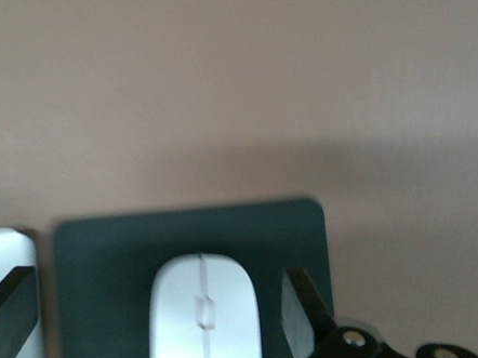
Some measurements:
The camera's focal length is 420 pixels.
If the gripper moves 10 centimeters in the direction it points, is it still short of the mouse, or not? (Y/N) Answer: N.
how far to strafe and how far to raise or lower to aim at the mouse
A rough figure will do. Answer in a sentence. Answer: Go 2 centimeters right and 6 centimeters down.
